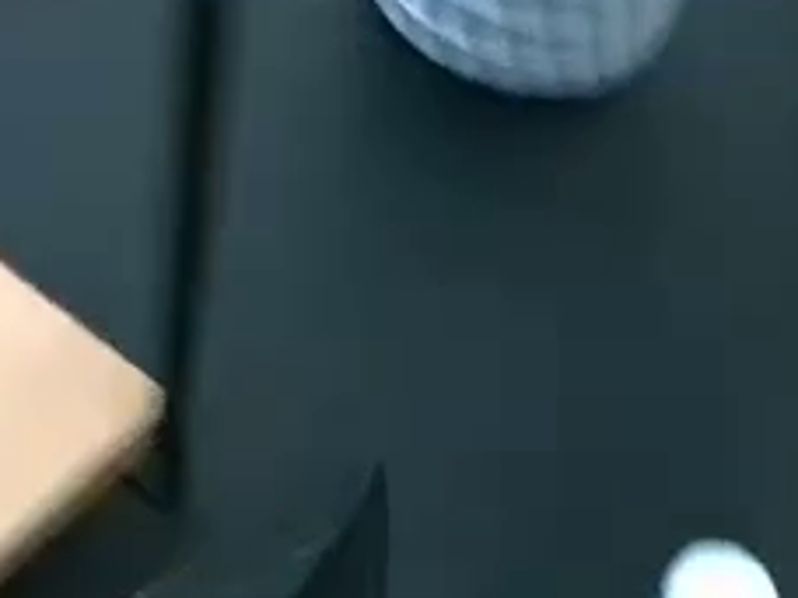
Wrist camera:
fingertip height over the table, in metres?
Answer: 0.203 metres.
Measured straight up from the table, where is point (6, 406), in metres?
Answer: 0.045 metres.
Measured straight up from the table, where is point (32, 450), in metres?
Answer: 0.045 metres.
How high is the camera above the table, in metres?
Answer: 0.298 metres.
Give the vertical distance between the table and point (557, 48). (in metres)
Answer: 0.027 metres.
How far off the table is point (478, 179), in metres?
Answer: 0.000 metres.
